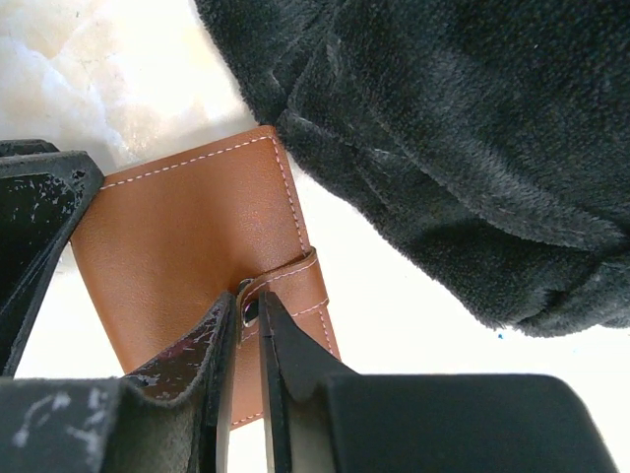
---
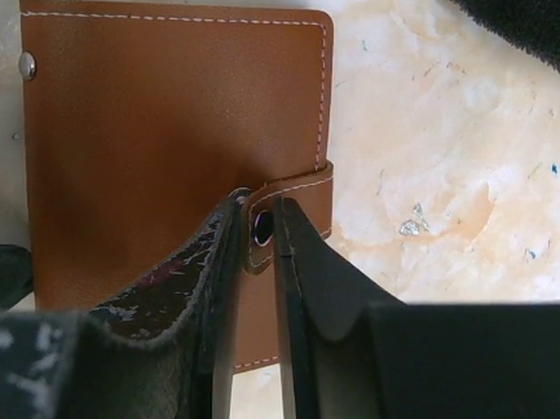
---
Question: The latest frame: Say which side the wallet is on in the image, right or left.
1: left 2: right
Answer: 1

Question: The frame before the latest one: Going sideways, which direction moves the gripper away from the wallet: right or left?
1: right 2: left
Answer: 1

